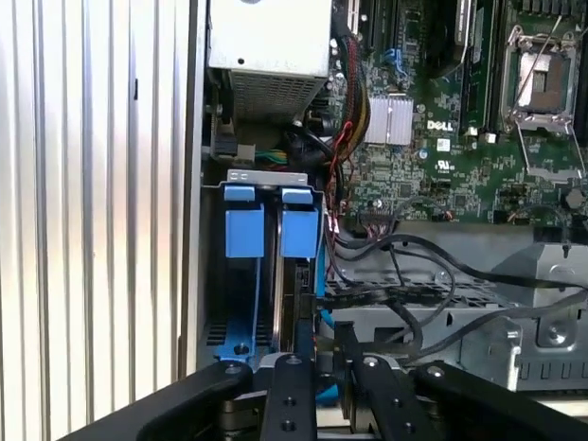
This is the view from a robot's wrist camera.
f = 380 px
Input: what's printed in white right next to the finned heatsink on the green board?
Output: the DELL logo
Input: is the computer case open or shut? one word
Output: Open
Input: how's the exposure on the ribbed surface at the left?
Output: It's very bright, with some of the ridges close to washed out.
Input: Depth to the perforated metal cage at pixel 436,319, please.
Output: 11.4 inches
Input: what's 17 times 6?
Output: 102
